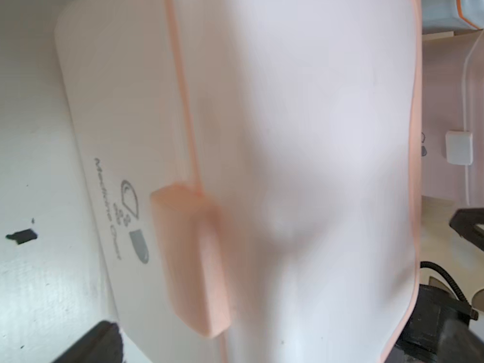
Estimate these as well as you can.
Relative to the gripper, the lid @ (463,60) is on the right.
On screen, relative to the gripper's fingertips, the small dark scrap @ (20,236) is higher.
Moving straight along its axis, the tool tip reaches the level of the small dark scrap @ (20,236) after 7.5 centimeters.
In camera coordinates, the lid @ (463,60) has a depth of 41.1 centimeters.
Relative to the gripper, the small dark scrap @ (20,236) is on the left.
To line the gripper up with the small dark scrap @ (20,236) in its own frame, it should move 14.2 centimeters left and 2.8 centimeters down.
